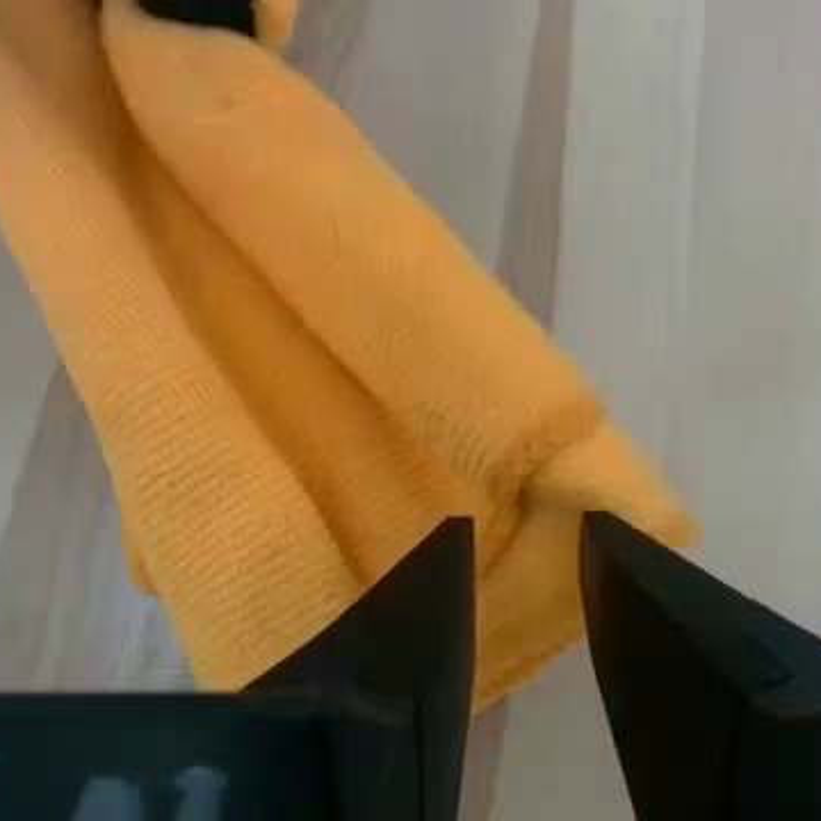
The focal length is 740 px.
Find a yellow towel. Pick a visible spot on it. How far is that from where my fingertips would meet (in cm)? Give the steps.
Where the fingertips would meet: pixel (524, 546), depth ≈ 11.0 cm
Yellow towel: pixel (336, 397), depth ≈ 12.2 cm
Ahead = object depth − fingertip depth = 12.2 − 11.0 = 1.2 cm
Right of the fingertips ≈ -3.0 cm
Down from the fingertips ≈ -2.2 cm
Distance = √(ahead² + right² + down²) = √(1.2² + (-3.0)² + (-2.2)²) = 3.9 cm
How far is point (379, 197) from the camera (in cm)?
11.5
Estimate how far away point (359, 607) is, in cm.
7.5
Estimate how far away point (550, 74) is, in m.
0.19
